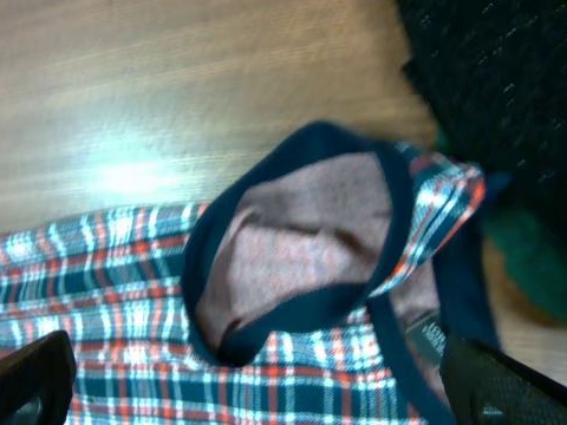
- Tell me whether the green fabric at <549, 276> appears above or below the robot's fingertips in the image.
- above
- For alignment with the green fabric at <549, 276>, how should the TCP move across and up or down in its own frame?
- right by 0.151 meters / down by 0.045 meters
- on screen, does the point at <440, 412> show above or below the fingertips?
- below
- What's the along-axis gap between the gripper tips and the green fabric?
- about 0.099 meters
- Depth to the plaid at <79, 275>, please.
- about 0.307 meters
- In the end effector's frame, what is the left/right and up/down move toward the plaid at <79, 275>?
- left by 0.152 meters / down by 0.104 meters
